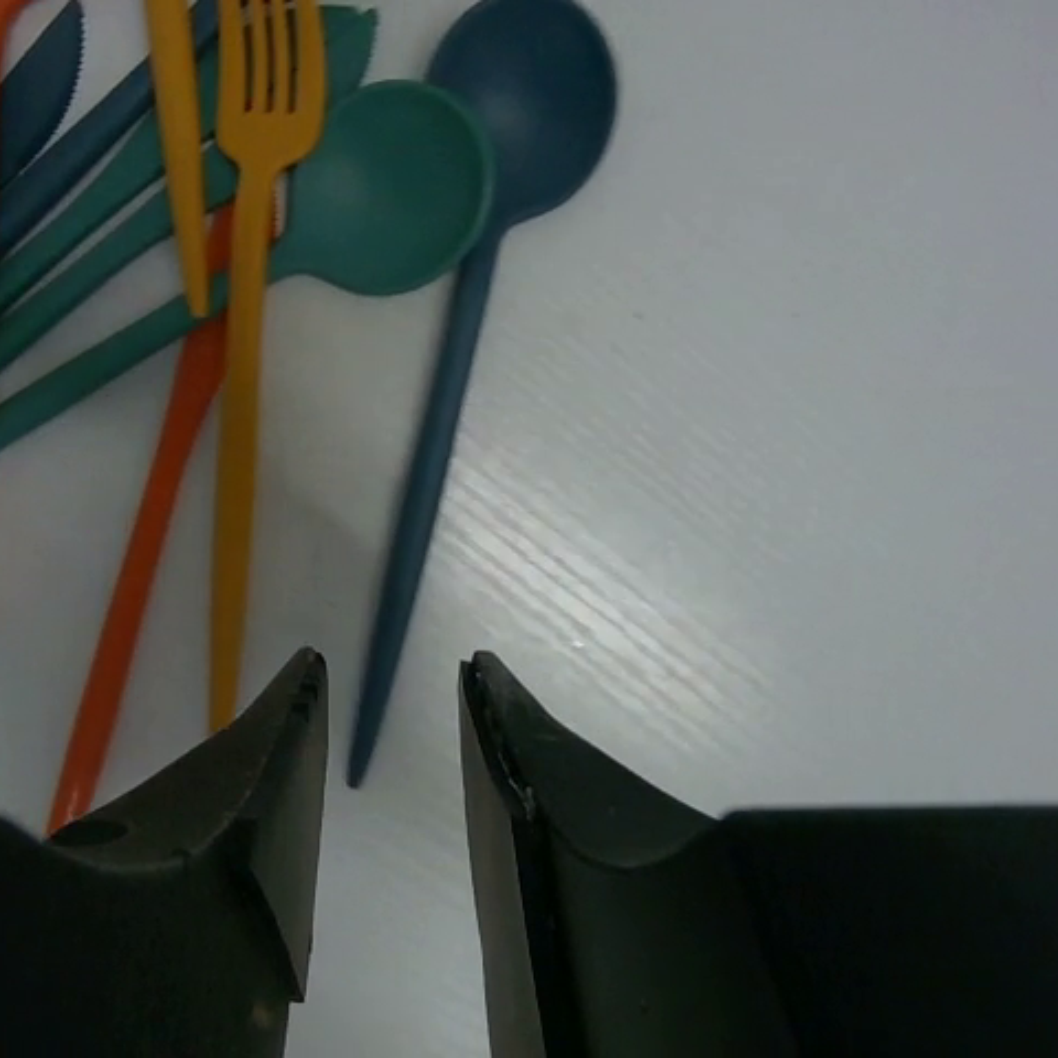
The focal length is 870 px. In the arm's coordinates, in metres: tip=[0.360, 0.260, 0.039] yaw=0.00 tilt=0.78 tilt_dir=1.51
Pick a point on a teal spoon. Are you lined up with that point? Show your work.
Teal spoon: pixel (384, 186)
Where the gripper would land if it went straight down: (382, 625)
Error right in the picture ≈ 0.001 m
Error up in the picture ≈ 0.093 m
Picture right, in the arm's axes = (cos(yaw), sin(yaw)) = (cos(0.00), sin(0.00)) = (1.000, 0.000)
Picture up, in the arm's axes = (-sin(yaw), cos(yaw)) = (0.000, 1.000)
Move = error right × picture right + error up × picture up = 0.001 × (1.000, 0.000) + 0.093 × (0.000, 1.000) = (0.001, 0.093) m
Target = tip + move = (0.360, 0.260) + (0.001, 0.093) = (0.361, 0.353) m
Length of the move = √(0.001² + 0.093²) = 0.093 m
Lined up (within 0.02 m)? 0.093 ≥ 0.02, so no
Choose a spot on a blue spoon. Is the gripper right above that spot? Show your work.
Blue spoon: pixel (516, 91)
Where the gripper would land if it went straight down: (382, 625)
Error right in the picture ≈ 0.028 m
Error up in the picture ≈ 0.112 m
Picture right, in the arm's axes = (cos(yaw), sin(yaw)) = (cos(0.00), sin(0.00)) = (1.000, 0.000)
Picture up, in the arm's axes = (-sin(yaw), cos(yaw)) = (0.000, 1.000)
Move = error right × picture right + error up × picture up = 0.028 × (1.000, 0.000) + 0.112 × (0.000, 1.000) = (0.028, 0.112) m
Target = tip + move = (0.360, 0.260) + (0.028, 0.112) = (0.388, 0.372) m
Length of the move = √(0.028² + 0.112²) = 0.115 m
Lined up (within 0.02 m)? 0.115 ≥ 0.02, so no
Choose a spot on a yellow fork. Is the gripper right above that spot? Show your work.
Yellow fork: pixel (252, 221)
Where the gripper would land if it went straight down: (382, 625)
Error right in the picture ≈ -0.026 m
Error up in the picture ≈ 0.085 m
Picture right, in the arm's axes = (cos(yaw), sin(yaw)) = (cos(0.00), sin(0.00)) = (1.000, 0.000)
Picture up, in the arm's axes = (-sin(yaw), cos(yaw)) = (0.000, 1.000)
Move = error right × picture right + error up × picture up = -0.026 × (1.000, 0.000) + 0.085 × (0.000, 1.000) = (-0.026, 0.085) m
Target = tip + move = (0.360, 0.260) + (-0.026, 0.085) = (0.334, 0.345) m
Length of the move = √((-0.026)² + 0.085²) = 0.089 m
Lined up (within 0.02 m)? 0.089 ≥ 0.02, so no
